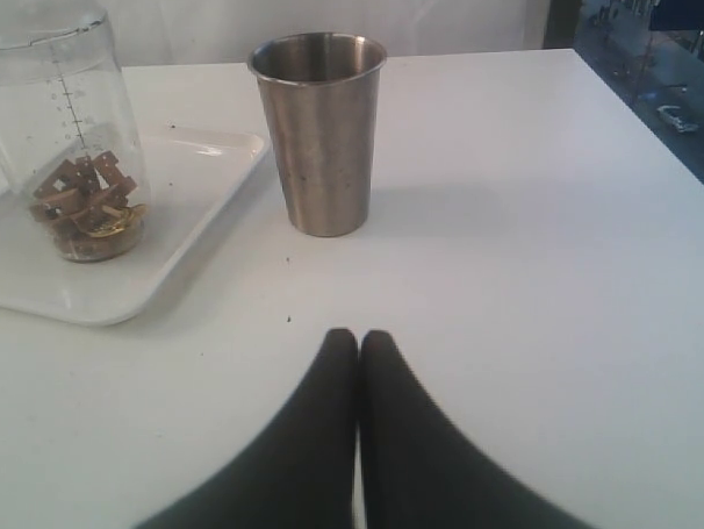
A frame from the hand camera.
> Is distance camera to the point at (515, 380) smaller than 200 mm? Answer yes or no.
No.
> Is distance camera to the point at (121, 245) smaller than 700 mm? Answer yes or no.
Yes.
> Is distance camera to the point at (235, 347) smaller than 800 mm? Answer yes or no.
Yes.
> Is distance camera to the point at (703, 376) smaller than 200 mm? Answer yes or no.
No.
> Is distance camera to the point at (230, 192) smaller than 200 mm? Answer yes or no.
No.
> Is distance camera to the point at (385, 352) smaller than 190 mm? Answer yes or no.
Yes.
